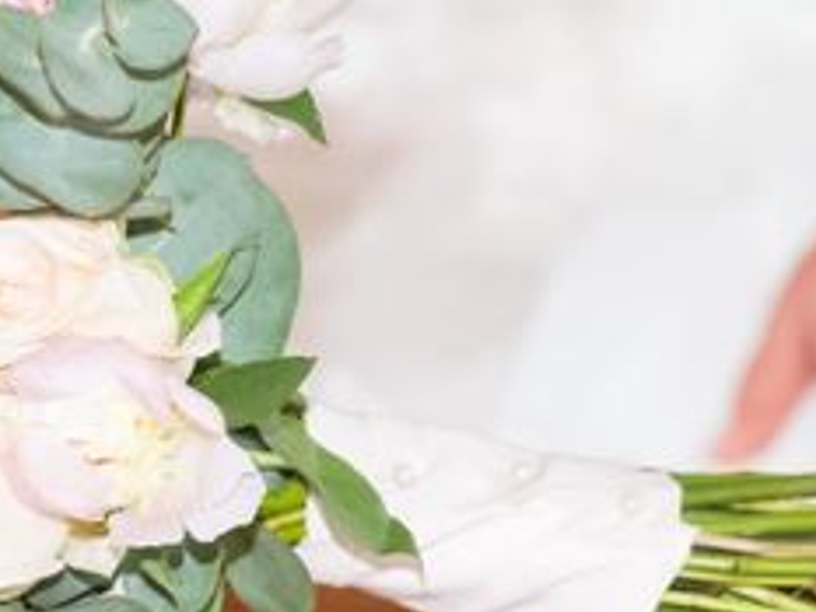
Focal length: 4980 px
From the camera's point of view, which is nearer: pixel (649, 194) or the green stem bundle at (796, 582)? green stem bundle at (796, 582)
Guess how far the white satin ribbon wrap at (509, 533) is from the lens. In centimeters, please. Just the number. 137.5
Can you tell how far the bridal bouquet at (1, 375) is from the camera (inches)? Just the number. 49.6
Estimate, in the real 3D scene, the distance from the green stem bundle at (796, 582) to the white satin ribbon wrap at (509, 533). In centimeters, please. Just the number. 8.2
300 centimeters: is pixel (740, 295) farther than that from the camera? No
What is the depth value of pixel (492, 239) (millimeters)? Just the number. 1791
